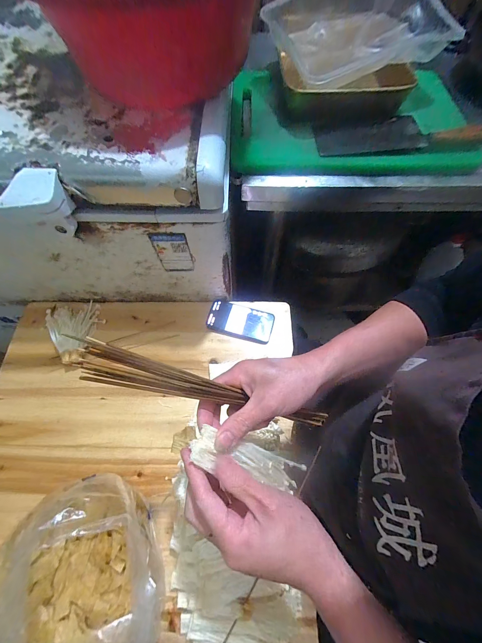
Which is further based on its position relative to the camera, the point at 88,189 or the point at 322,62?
the point at 322,62

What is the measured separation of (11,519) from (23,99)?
0.73 meters

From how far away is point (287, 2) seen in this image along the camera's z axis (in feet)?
1.49

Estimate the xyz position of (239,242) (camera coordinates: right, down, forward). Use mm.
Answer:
(-5, -206, 667)

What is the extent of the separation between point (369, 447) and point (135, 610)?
0.42 m

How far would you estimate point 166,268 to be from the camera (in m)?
0.54

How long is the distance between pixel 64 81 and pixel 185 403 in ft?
2.08

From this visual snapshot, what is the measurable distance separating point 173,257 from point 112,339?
26.5 cm

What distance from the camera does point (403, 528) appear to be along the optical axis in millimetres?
228

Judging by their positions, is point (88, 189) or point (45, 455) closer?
point (88, 189)

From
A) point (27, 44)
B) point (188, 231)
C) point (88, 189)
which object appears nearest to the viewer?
point (88, 189)

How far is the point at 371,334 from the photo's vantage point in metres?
0.32

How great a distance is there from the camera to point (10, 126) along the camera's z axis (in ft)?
1.25

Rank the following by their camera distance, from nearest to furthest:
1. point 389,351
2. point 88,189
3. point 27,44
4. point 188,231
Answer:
1. point 389,351
2. point 88,189
3. point 188,231
4. point 27,44

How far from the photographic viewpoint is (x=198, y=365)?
0.59 meters

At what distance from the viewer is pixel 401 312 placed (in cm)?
33.3

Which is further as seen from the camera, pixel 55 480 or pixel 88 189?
pixel 55 480

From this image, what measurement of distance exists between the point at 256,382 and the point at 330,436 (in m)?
0.19

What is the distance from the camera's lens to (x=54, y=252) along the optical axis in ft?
1.64

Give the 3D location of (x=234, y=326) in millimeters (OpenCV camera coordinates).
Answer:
(-15, 13, 616)

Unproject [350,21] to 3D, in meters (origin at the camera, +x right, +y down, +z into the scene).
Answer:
(0.207, -0.567, 0.484)

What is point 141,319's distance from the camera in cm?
64.6

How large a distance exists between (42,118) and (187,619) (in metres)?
0.81
